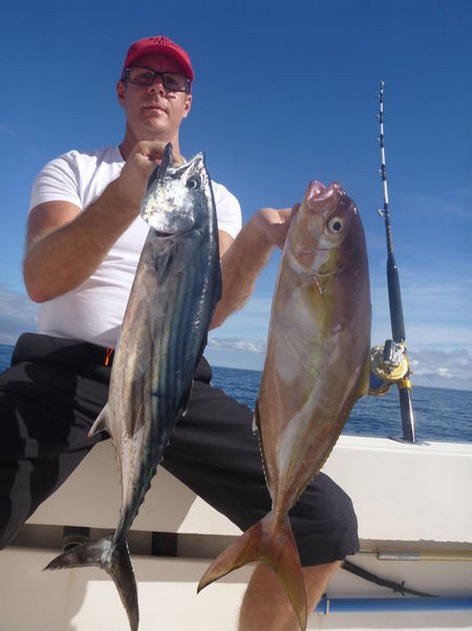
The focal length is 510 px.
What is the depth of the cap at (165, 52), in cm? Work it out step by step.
Endpoints: (123, 62), (193, 71)
Real size ≈ 17.0 cm
Size in the image = sqrt((193 - 123)^2 + (71 - 62)^2) = 71 px
Distance from the camera = focal length * real size / size in the image = 510 * 17.0 / 71 = 122.1 cm
